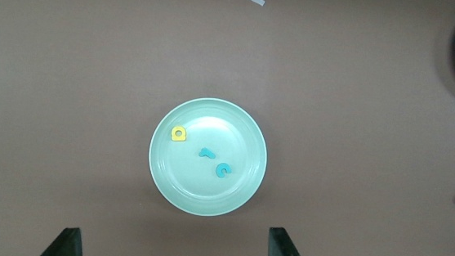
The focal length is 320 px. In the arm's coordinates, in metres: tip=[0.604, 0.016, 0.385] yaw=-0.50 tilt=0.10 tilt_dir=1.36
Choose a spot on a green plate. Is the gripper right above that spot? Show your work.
Green plate: pixel (208, 172)
Where the gripper would land: (197, 152)
Gap right in the picture ≈ 0.020 m
Gap up in the picture ≈ -0.036 m
Picture right, in the arm's axes = (cos(yaw), sin(yaw)) = (cos(-0.50), sin(-0.50)) = (0.878, -0.479)
Picture up, in the arm's axes = (-sin(yaw), cos(yaw)) = (0.479, 0.878)
Move = gap right × picture right + gap up × picture up = 0.020 × (0.878, -0.479) + (-0.036) × (0.479, 0.878) = (0.000, -0.041) m
New position = tip + move = (0.604, 0.016) + (0.000, -0.041) = (0.604, -0.025) m
Distance to move = √(0.000² + (-0.041)²) = 0.041 m
Lined up (within 0.02 m)? 0.041 ≥ 0.02, so no
